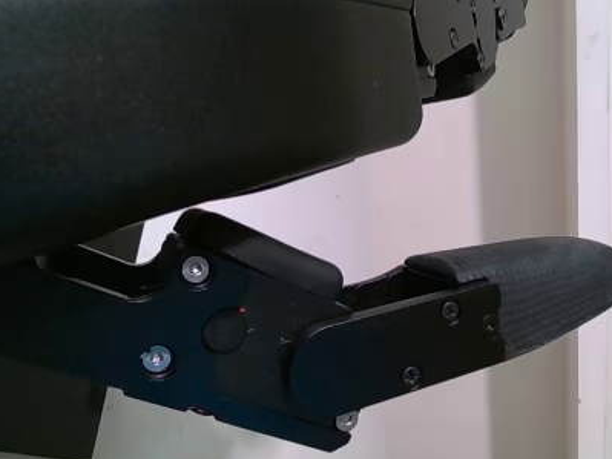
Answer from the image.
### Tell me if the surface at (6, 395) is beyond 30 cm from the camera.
No

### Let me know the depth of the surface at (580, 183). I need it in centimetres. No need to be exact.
44

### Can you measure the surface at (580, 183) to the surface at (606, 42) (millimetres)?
105

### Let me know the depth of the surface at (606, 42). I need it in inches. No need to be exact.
17

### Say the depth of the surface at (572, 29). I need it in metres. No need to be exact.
0.43

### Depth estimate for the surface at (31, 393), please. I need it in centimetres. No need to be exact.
15

